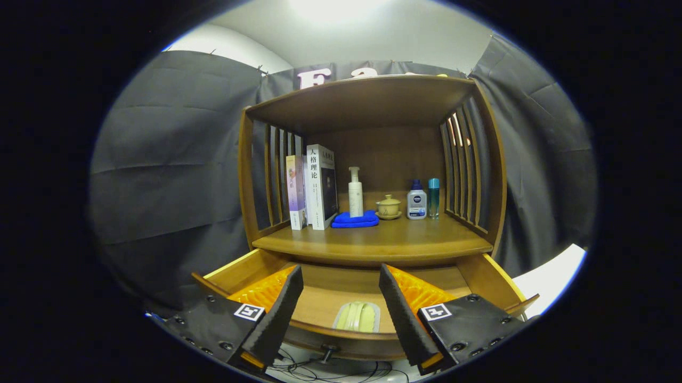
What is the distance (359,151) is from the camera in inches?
25.08

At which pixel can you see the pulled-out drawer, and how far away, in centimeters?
[479, 274], 23.4 centimeters

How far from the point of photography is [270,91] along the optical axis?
1.165m

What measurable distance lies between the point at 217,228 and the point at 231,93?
1076 mm

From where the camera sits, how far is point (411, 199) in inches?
20.26

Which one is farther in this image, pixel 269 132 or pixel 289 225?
pixel 289 225

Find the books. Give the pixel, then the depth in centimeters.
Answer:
(314, 186), 47.9 centimeters

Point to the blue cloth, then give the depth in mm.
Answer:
(356, 219), 497 mm

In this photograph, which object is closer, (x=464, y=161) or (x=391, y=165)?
(x=464, y=161)

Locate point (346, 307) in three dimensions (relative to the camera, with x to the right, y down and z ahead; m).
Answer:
(0.002, 0.240, 0.275)

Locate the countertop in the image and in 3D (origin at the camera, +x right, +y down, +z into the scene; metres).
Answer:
(373, 244), at (0.057, 0.111, 0.350)

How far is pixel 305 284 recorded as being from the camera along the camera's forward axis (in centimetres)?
35.9

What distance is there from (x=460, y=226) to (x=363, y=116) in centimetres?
46.1

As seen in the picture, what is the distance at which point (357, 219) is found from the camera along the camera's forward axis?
49.6 centimetres

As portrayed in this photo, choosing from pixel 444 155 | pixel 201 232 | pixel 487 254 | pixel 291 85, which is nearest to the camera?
pixel 487 254

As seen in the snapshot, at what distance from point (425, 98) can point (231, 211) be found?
1.059 m

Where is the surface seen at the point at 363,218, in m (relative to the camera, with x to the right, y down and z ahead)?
(0.051, 0.065, 0.496)

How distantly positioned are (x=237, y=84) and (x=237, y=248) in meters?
1.369

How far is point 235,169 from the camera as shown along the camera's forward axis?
2.910ft

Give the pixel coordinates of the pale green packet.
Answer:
(357, 317)

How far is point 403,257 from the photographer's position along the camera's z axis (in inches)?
11.16

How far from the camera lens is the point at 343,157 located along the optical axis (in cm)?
65.5
